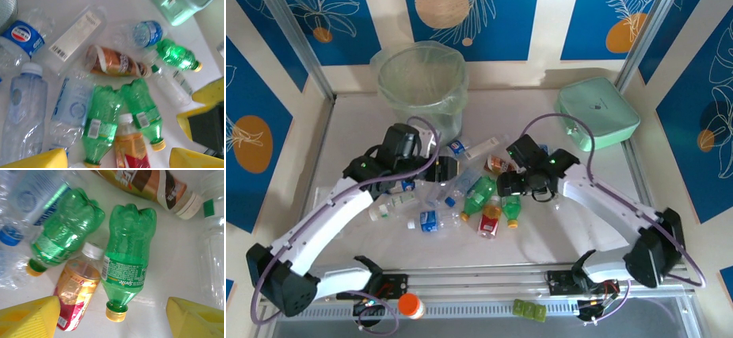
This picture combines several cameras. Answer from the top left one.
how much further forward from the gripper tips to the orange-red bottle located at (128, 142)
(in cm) The approach-axis offset between the TCP and the orange-red bottle located at (128, 142) is 16.2 cm.
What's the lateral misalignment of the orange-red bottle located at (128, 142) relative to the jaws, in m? The horizontal offset in the image from the tool tip to the orange-red bottle located at (128, 142) is 0.021 m right.
